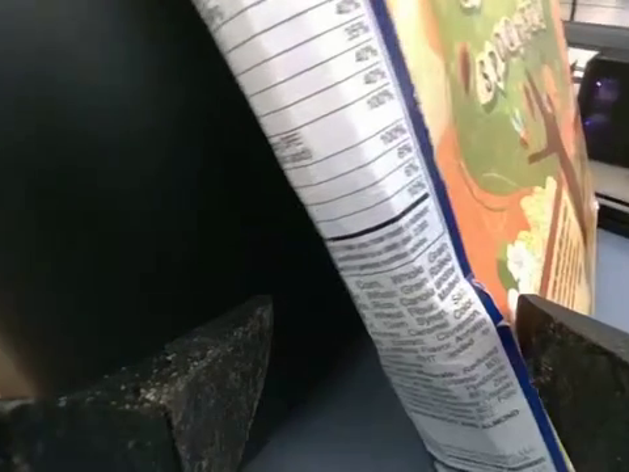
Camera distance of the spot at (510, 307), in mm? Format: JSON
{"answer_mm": 111}
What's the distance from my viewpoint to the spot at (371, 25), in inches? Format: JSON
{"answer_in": 3.3}
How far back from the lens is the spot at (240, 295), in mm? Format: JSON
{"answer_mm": 142}
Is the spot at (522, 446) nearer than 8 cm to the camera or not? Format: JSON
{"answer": false}
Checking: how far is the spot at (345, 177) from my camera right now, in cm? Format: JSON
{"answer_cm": 8.7}
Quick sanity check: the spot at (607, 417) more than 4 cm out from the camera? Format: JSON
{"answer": true}
